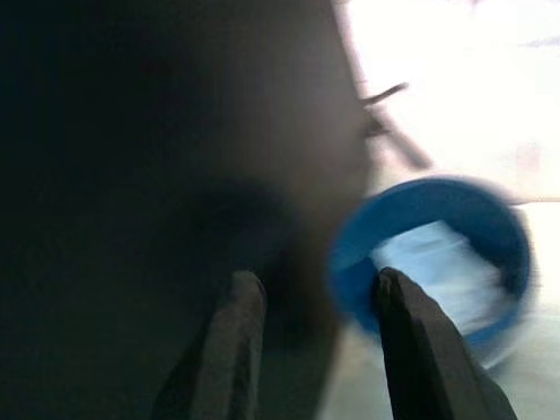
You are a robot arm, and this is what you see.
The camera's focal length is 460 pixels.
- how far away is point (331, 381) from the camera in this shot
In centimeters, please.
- 85.5cm
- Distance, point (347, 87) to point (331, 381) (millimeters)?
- 585mm
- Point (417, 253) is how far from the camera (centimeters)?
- 79.1cm
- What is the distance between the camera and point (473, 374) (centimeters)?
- 7.0cm
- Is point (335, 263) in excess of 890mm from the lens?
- no
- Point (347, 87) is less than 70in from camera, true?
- yes
